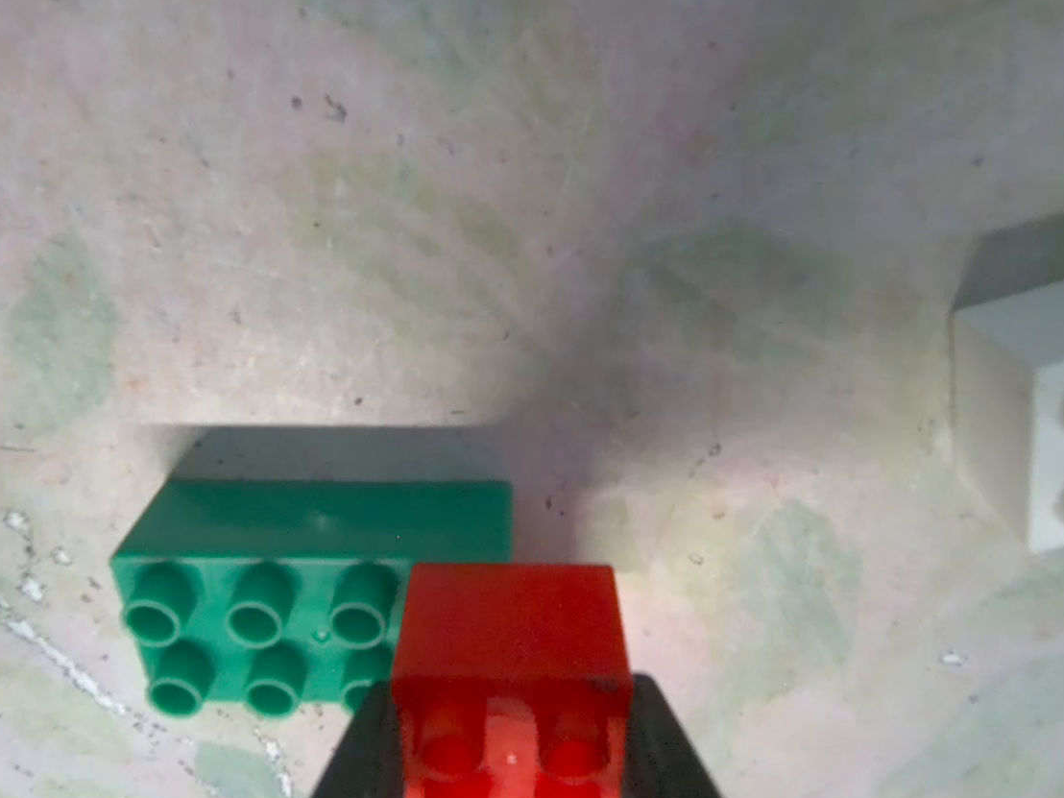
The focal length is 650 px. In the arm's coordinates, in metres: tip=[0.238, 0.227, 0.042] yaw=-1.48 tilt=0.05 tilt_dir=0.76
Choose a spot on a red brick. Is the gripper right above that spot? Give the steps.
Red brick: pixel (513, 622)
Going straight down, the gripper lands at: (499, 699)
Error right in the picture ≈ 0.002 m
Error up in the picture ≈ 0.017 m
Picture right, in the arm's axes = (cos(yaw), sin(yaw)) = (cos(-1.48), sin(-1.48)) = (0.091, -0.996)
Picture up, in the arm's axes = (-sin(yaw), cos(yaw)) = (0.996, 0.091)
Move = error right × picture right + error up × picture up = 0.002 × (0.091, -0.996) + 0.017 × (0.996, 0.091) = (0.017, 0.000) m
Goal = tip + move = (0.238, 0.227) + (0.017, 0.000) = (0.255, 0.227) m
Length of the move = √(0.017² + 0.000²) = 0.017 m
Lined up (within 0.02 m)? 0.017 < 0.02, so yes
